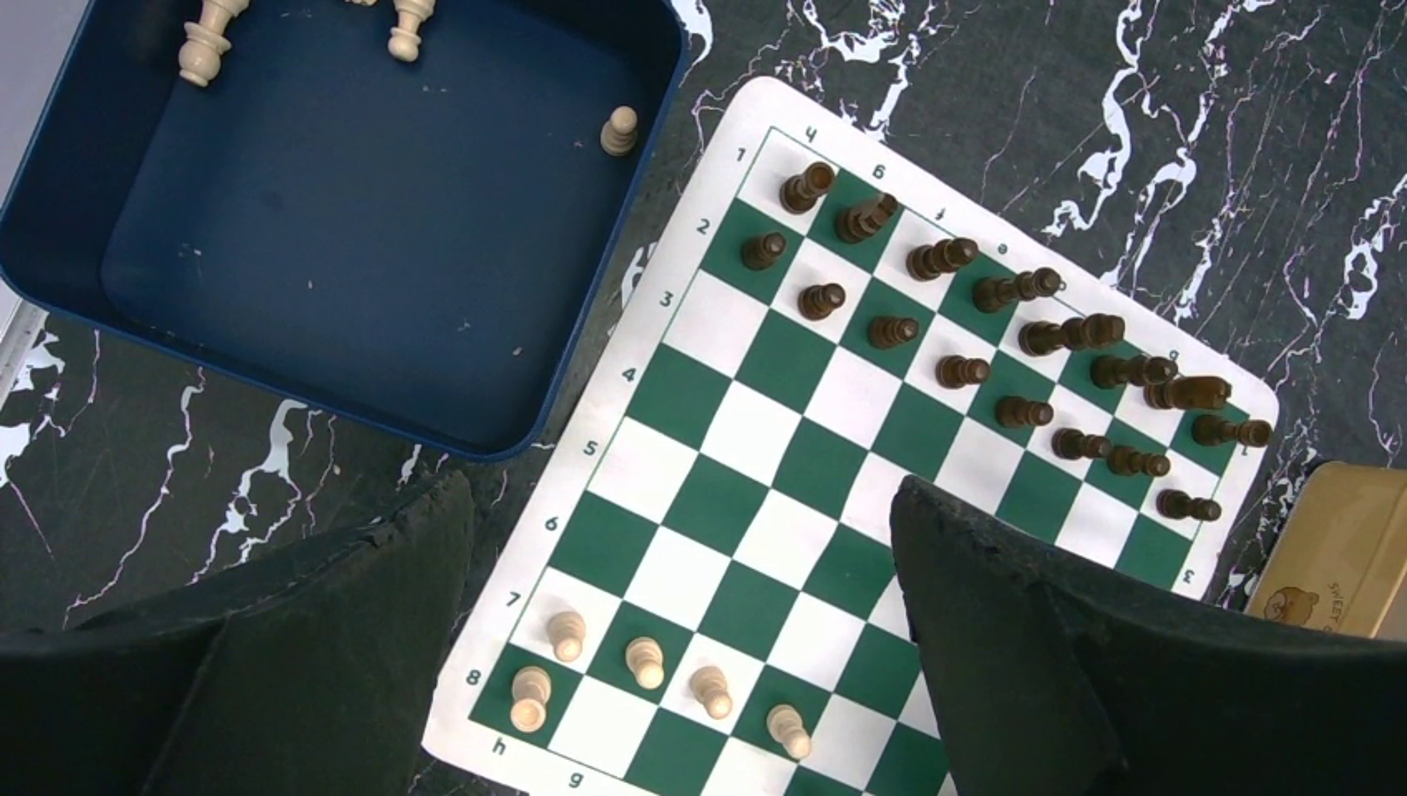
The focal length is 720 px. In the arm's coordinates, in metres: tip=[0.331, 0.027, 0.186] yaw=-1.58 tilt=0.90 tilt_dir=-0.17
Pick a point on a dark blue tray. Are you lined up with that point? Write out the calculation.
Dark blue tray: at (329, 223)
Spot straight below the gripper: (611, 446)
Gap right in the image ≈ -0.116 m
Gap up in the image ≈ 0.094 m
Image right, in the arm's axes = (cos(yaw), sin(yaw)) = (cos(-1.58), sin(-1.58)) = (-0.009, -1.000)
Image up, in the arm's axes = (-sin(yaw), cos(yaw)) = (1.000, -0.009)
Move = gap right × image right + gap up × image up = -0.116 × (-0.009, -1.000) + 0.094 × (1.000, -0.009) = (0.095, 0.115) m
Goal = tip + move = (0.331, 0.027) + (0.095, 0.115) = (0.426, 0.142) m
Length of the move = √(0.095² + 0.115²) = 0.149 m
Lined up (within 0.02 m)? 0.149 ≥ 0.02, so no
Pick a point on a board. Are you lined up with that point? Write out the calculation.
Board: at (701, 531)
Spot straight below the gripper: (611, 446)
Gap right in the image ≈ 0.040 m
Gap up in the image ≈ -0.039 m
Image right, in the arm's axes = (cos(yaw), sin(yaw)) = (cos(-1.58), sin(-1.58)) = (-0.009, -1.000)
Image up, in the arm's axes = (-sin(yaw), cos(yaw)) = (1.000, -0.009)
Move = gap right × image right + gap up × image up = 0.040 × (-0.009, -1.000) + (-0.039) × (1.000, -0.009) = (-0.039, -0.040) m
Goal = tip + move = (0.331, 0.027) + (-0.039, -0.040) = (0.292, -0.013) m
Length of the move = √((-0.039)² + (-0.040)²) = 0.056 m
Lined up (within 0.02 m)? 0.056 ≥ 0.02, so no
